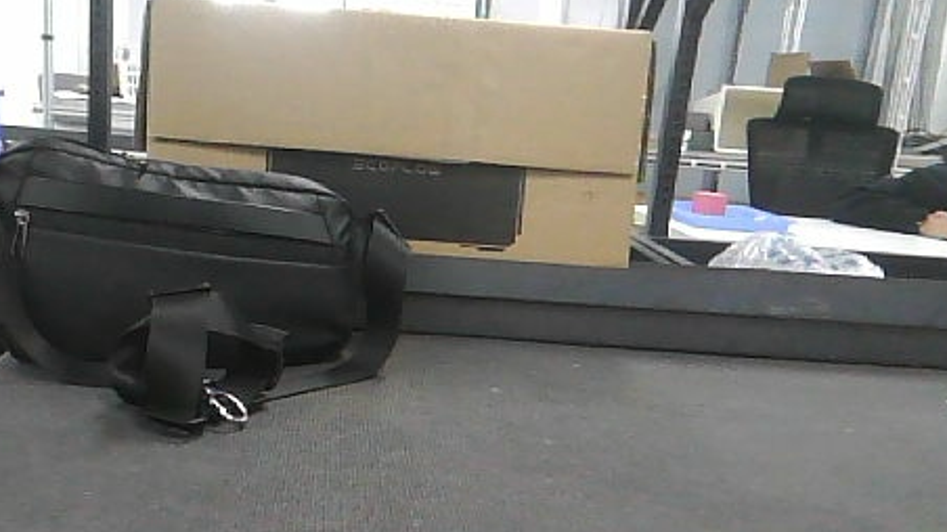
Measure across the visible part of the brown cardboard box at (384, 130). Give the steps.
Physical size ≈ 45.7 cm
Edges: (139, 112), (640, 150)
Apparent size = sqrt((640 - 139)^2 + (150 - 112)^2) = 502 px
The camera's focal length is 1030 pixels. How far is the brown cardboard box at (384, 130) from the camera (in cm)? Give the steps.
Depth = focal length * physical size / apparent size = 1030 * 45.7 / 502 = 93.8 cm
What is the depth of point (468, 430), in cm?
71.5
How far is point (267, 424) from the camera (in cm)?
69.8
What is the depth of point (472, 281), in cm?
94.1
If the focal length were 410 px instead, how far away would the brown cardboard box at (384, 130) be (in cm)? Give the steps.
Depth = focal length * physical size / apparent size = 410 * 45.7 / 502 = 37.3 cm
